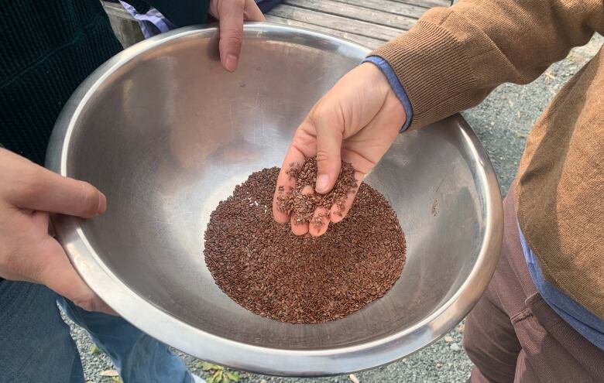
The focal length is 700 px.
Prompt: How far is the bowl rim at (235,347) to the pile of flaxseeds at (304,258)?
Response: Approx. 183 mm.

Prompt: What's the camera depth reading for the ribbed knit cuff at (430,71)?
Response: Approx. 648 mm.

Prompt: In the actual world, point (160,162) is how far from the ribbed knit cuff at (430,71)?
Response: Approx. 295 mm.

Prompt: distance from point (214,236) to the blue shirt cuff at (394,87)?
Response: Approx. 242 mm.

Prompt: Taking depth into account, what's the distance between point (252,143) and point (169,144)?
Response: Approx. 100 mm.

Prompt: depth of the blue shirt cuff at (394,87)
Response: Approx. 668 mm.

Prompt: Please report the distance between the lens and the bowl rim.
Response: Approx. 547 mm.

